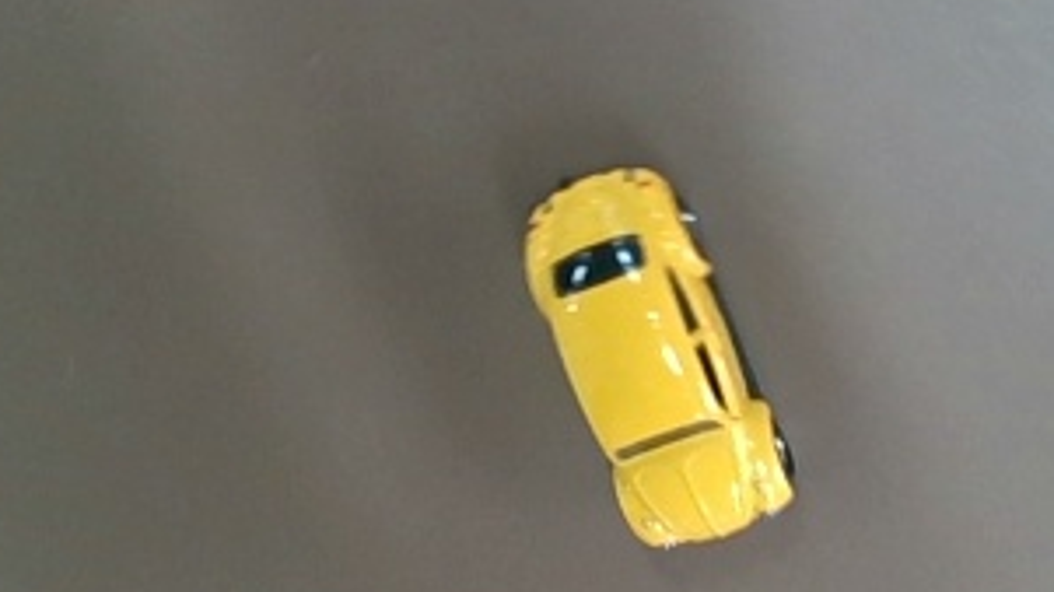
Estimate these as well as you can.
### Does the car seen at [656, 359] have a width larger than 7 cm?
no

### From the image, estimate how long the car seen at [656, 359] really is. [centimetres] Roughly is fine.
10 cm

